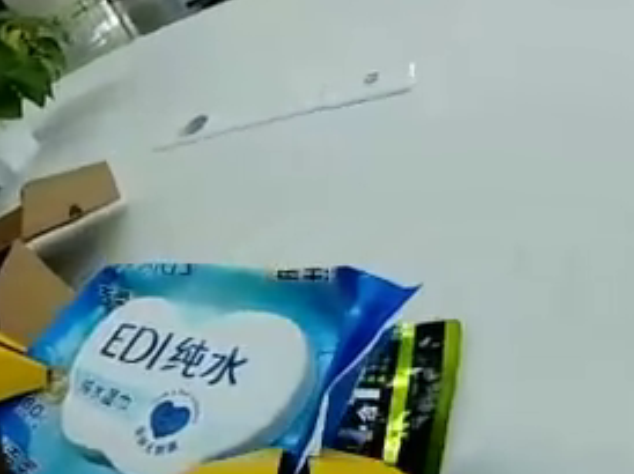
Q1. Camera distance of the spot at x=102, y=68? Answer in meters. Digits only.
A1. 1.041

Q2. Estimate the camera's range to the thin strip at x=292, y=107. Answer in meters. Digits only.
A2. 0.466

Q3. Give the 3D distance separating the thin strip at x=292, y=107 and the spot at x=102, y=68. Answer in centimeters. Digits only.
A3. 80.3

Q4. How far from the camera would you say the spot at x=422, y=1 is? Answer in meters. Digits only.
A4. 0.552

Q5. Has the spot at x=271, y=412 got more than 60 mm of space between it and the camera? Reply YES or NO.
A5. YES

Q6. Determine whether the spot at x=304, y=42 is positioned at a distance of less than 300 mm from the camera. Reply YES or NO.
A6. NO

